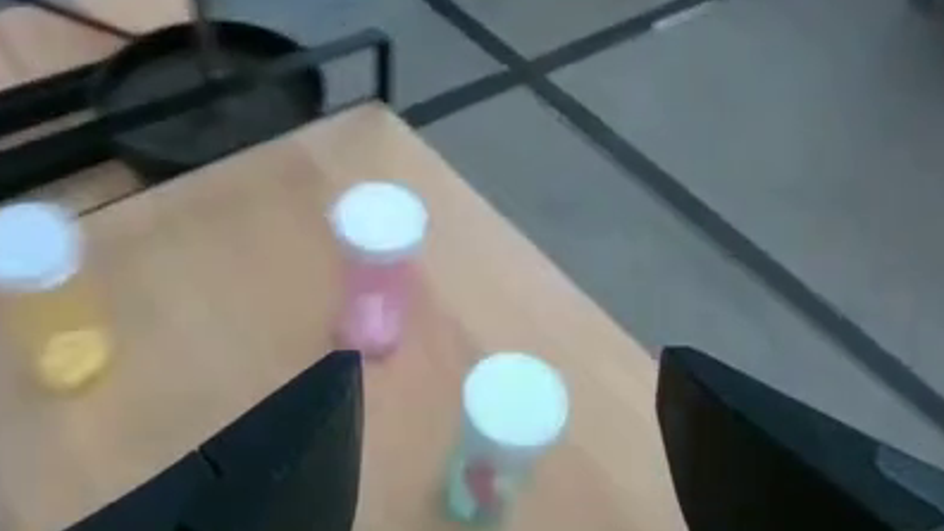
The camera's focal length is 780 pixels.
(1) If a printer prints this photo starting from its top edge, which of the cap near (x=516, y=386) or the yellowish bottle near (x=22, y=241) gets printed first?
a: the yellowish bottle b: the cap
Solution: a
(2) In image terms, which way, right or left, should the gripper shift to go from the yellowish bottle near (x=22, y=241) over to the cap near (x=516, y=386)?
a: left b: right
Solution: b
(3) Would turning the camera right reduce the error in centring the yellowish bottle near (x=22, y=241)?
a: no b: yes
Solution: a
